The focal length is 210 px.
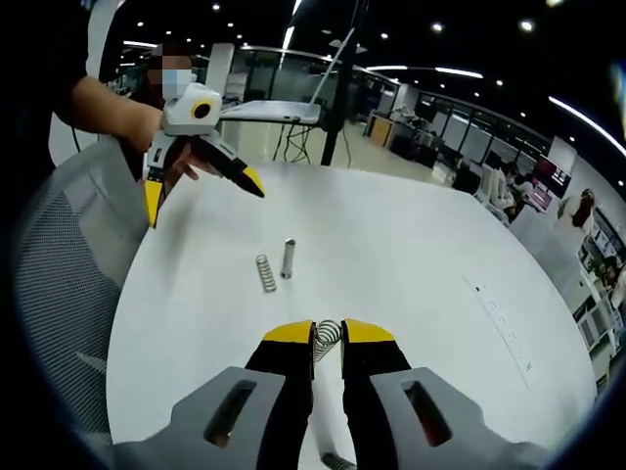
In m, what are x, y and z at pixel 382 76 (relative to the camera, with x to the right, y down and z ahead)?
(1.767, -4.428, 4.541)

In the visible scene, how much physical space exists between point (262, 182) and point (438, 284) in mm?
420

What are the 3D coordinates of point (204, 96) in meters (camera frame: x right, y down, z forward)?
(-0.137, -0.159, 0.177)

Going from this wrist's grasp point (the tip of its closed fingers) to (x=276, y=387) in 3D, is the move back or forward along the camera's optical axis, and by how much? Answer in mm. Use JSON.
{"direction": "back", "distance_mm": 76}

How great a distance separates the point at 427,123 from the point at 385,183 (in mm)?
5259

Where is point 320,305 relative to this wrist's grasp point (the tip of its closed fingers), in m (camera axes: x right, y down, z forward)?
(-0.005, 0.028, 0.113)

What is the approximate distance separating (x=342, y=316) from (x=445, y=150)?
5.50m

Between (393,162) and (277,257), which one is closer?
(277,257)

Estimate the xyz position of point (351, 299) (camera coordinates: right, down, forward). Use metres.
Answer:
(0.039, 0.087, 0.257)

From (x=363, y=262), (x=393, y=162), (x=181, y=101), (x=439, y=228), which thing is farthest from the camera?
(x=393, y=162)

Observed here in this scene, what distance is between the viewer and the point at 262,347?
0.08 metres

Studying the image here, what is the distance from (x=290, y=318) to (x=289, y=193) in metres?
0.29

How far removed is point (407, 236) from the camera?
0.41m

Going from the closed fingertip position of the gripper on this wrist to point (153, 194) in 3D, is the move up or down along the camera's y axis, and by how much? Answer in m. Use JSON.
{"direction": "up", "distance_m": 0.098}

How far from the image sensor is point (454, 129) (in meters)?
4.25

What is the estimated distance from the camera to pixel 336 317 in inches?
9.06

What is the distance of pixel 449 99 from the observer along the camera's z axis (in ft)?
13.30

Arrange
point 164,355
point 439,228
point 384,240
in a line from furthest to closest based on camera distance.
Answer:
point 439,228, point 384,240, point 164,355

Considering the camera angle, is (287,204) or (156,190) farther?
(287,204)

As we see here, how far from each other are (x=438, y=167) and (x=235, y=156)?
17.394ft

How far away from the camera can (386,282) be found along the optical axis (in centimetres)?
29.2

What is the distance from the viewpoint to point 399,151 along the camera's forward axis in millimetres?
4441

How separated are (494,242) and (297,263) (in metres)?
0.66

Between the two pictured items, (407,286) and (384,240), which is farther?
(384,240)

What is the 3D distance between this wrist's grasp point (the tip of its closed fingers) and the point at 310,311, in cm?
11.0

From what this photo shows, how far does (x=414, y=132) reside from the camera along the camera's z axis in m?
4.21

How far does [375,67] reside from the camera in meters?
4.38
